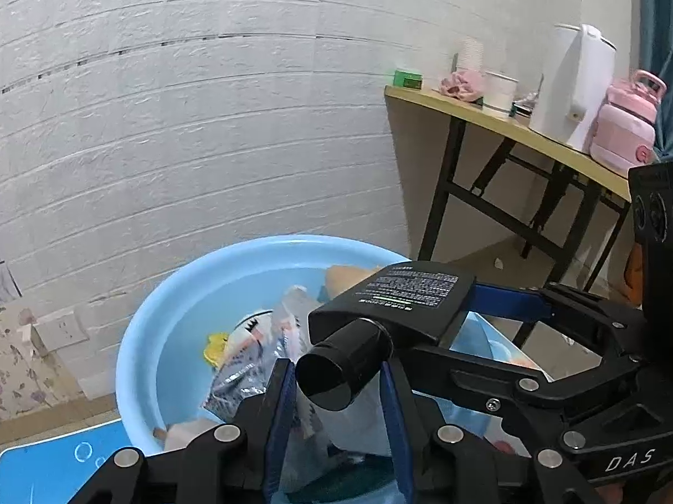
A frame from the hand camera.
Query: Is the round black cap located at column 342, row 366 narrow enough for fingers limited to a 0.93 centimeters opening? Answer yes or no.
Result: No
Query: To get the flat black bottle onto the white kettle, is the required image direction down or up?
Result: up
Query: in this photo, which way does the light blue basin located at column 150, row 348 have to slide to end up at the white kettle: right or left?
Result: right
Query: To get to the white kettle, what vertical direction in the photo does the light blue basin located at column 150, row 348 need to move in?
Result: up
Query: right or left: where does the round black cap located at column 342, row 366 have to go to get to the light blue basin located at column 150, row 348?
Result: left
Query: Given that the light blue basin located at column 150, row 348 won't move, must the flat black bottle go left or right to reach it?
Result: left
Query: In the image, does the white kettle appear up or down from the round black cap located at column 342, row 366?
Result: up
Query: In camera depth, does carrying the light blue basin located at column 150, row 348 to the white kettle take it farther from the lens or closer to the lens?
Result: farther
